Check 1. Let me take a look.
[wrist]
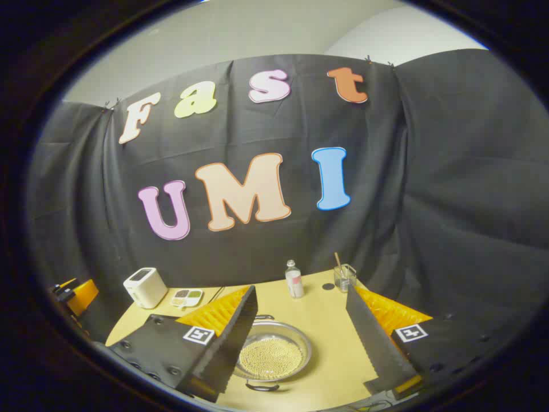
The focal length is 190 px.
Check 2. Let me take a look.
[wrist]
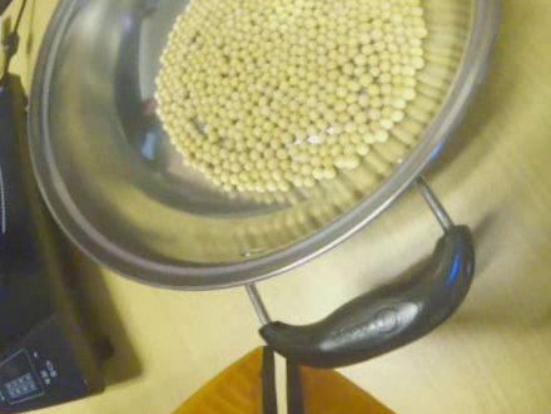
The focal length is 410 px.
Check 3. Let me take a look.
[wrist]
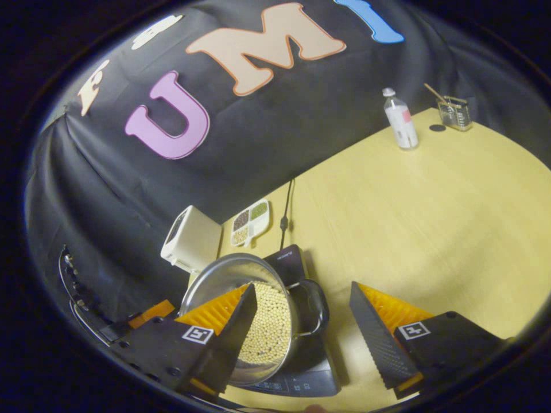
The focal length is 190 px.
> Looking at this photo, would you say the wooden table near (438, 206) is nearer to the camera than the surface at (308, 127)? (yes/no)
Yes.
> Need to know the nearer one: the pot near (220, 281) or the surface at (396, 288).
The surface at (396, 288).
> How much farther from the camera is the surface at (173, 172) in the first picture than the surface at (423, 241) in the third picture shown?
51.8 cm.
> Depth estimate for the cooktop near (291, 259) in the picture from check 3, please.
31.5 cm.
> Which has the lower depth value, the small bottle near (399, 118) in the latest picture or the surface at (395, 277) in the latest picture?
The surface at (395, 277) in the latest picture.
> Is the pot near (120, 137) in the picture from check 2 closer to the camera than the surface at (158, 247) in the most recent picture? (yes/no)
Yes.
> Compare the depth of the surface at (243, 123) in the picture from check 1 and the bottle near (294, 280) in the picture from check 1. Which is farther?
The surface at (243, 123) in the picture from check 1.
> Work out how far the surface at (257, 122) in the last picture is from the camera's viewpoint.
48.6 cm.
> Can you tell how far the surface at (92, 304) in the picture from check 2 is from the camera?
27.9 cm.
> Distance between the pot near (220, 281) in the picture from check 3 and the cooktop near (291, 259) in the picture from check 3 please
15.4 cm.
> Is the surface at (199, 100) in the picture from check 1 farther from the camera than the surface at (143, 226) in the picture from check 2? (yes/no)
Yes.
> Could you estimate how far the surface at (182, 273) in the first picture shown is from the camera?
80.8 cm.
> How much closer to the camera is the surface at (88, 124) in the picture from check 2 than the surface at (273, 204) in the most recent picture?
37.5 cm.
